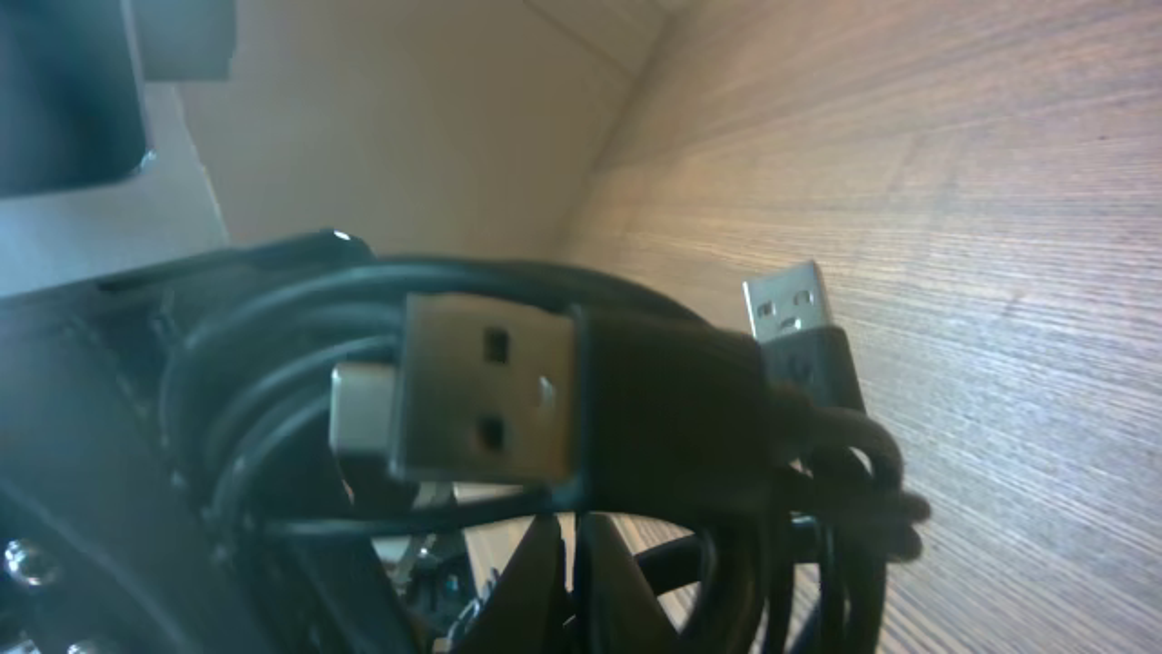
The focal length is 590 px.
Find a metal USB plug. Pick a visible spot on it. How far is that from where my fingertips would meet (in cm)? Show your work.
Where the fingertips would meet: pixel (573, 542), depth ≈ 9.5 cm
Metal USB plug: pixel (482, 429), depth ≈ 6.7 cm
Ahead = object depth - fingertip depth = 6.7 - 9.5 = -2.8 cm
Right of the fingertips ≈ -1.0 cm
Down from the fingertips ≈ -2.3 cm
Straight-line distance = sqrt(ahead^2 + right^2 + down^2) = sqrt((-2.8)^2 + (-1.0)^2 + (-2.3)^2) = 3.8 cm
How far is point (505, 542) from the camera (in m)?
0.625
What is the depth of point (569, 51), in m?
0.875
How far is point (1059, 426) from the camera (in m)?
0.220
